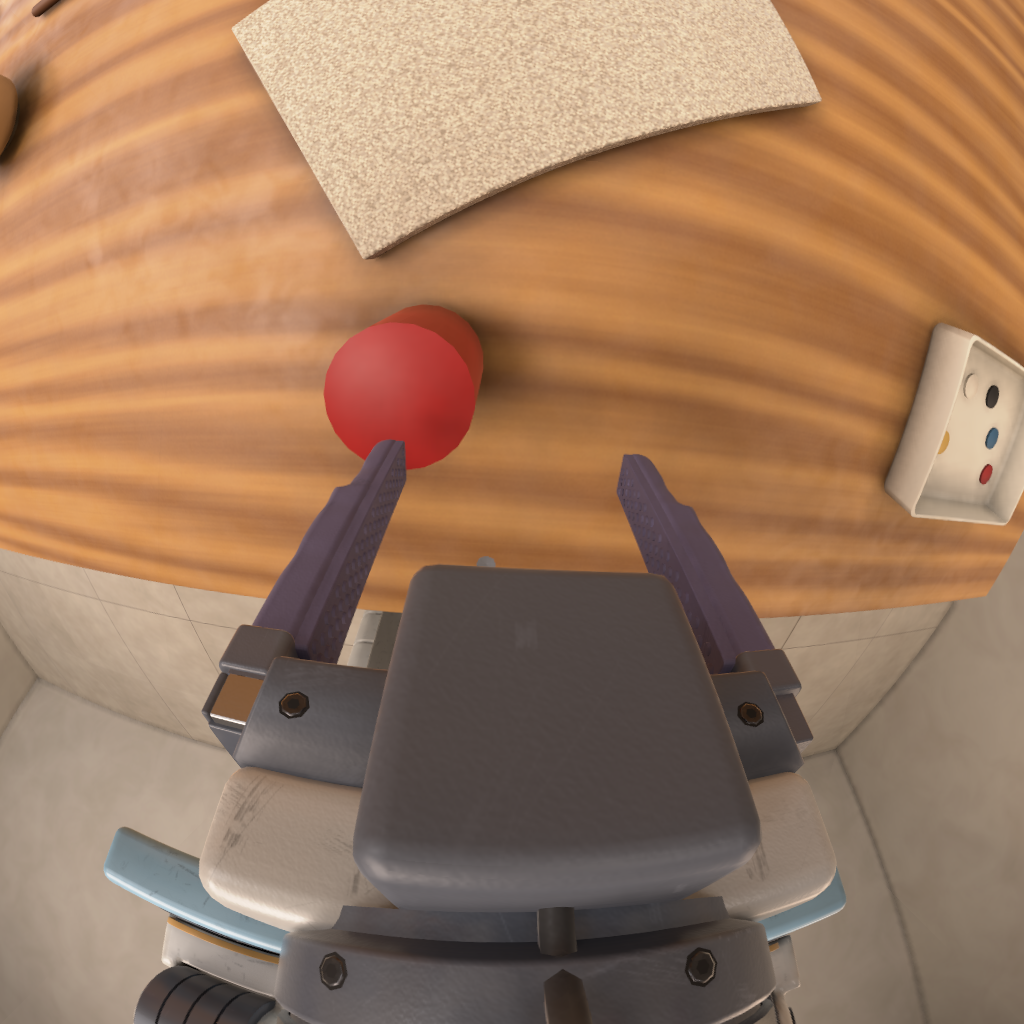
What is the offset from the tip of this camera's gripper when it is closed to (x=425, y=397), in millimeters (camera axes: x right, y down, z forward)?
(-37, -32, 18)

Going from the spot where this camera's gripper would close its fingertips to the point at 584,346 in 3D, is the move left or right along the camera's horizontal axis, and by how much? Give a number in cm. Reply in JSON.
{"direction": "right", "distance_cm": 4.3}

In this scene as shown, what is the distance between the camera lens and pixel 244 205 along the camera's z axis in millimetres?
198

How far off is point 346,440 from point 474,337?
3.61 inches

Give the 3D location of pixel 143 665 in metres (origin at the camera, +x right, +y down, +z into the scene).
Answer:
(-1.878, 0.782, 1.665)

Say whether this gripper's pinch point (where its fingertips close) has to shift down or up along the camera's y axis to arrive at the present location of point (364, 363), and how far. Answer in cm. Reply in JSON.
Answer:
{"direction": "up", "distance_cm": 4.6}

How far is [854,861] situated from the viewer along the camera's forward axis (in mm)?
1519

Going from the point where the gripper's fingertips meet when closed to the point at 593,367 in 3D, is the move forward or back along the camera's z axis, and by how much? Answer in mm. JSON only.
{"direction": "forward", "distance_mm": 94}

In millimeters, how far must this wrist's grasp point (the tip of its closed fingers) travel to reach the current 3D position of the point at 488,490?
140

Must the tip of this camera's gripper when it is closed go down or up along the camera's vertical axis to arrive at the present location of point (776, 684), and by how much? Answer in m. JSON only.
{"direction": "down", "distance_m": 0.050}

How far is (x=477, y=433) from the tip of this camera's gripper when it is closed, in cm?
12.4

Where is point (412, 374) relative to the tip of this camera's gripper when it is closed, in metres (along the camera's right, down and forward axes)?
(-0.042, -0.040, 0.012)

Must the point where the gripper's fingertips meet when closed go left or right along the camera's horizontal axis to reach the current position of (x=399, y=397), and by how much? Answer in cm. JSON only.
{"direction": "left", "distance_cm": 4.9}

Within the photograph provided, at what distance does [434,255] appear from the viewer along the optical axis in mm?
225

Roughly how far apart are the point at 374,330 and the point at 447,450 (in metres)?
0.06

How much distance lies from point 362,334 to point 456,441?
0.06 m

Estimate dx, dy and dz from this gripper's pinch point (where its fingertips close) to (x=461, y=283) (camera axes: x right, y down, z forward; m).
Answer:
(-0.030, -0.114, 0.067)

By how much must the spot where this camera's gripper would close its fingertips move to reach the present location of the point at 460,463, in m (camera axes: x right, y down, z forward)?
(-0.035, -0.015, 0.128)

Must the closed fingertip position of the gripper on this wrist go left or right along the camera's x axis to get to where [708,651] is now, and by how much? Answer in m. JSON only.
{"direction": "right", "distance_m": 0.041}

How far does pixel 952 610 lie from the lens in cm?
151.8
